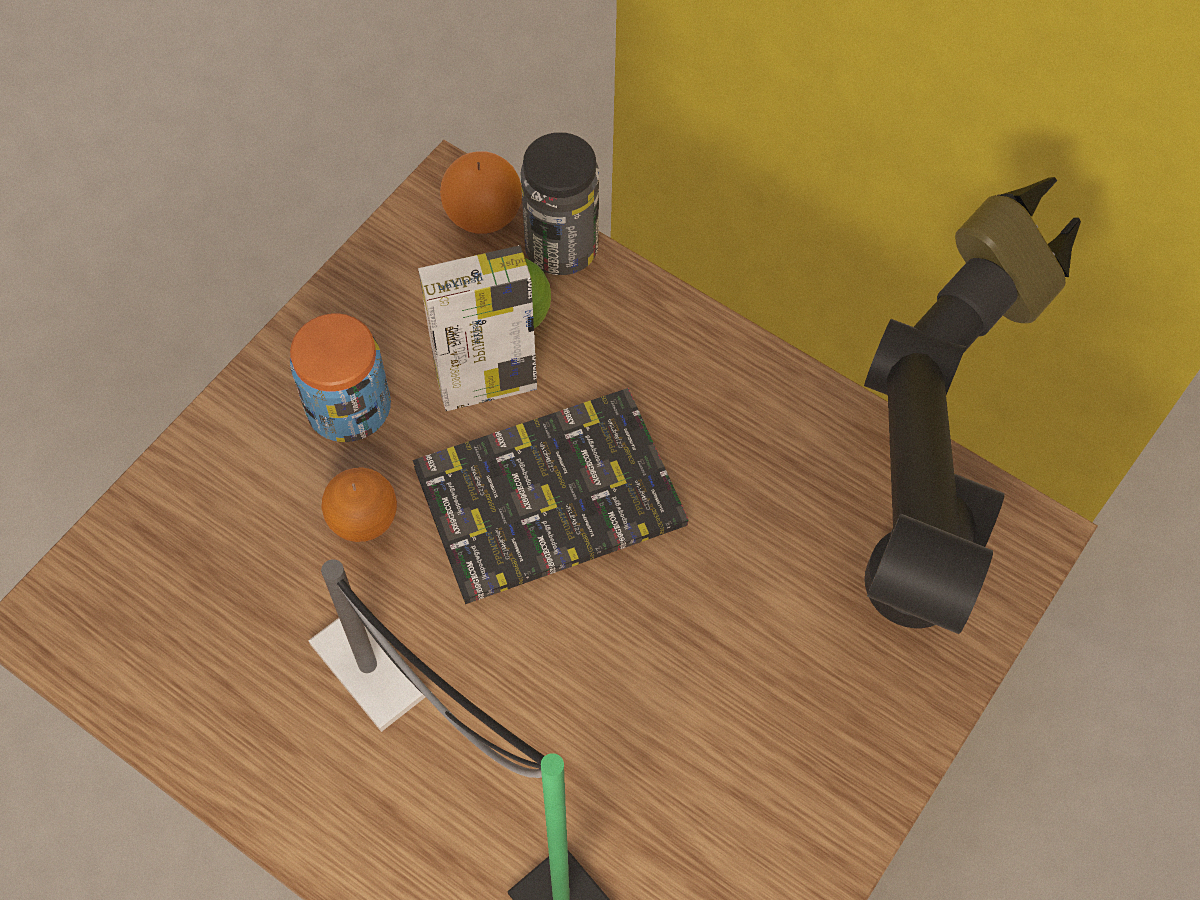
What's the camera depth reading for the point at [591, 134]? Roughly is fine. -> 9 feet.
Calculate the distance from the book at [548, 495] to the point at [779, 303]. Roughly is fine. -> 3 feet.
Guess how far the box at [481, 326] is from the lens. Roughly is fine. -> 4 feet.
In this picture, how far from the camera is the point at [263, 411]? Roughly is fine. -> 5 feet.
How far from the camera would you say the book at [548, 495] is? Roughly is fine. -> 5 feet.
Work out how far the point at [658, 462] is from the jar at [340, 377]. Roughly is fine. -> 1 foot.
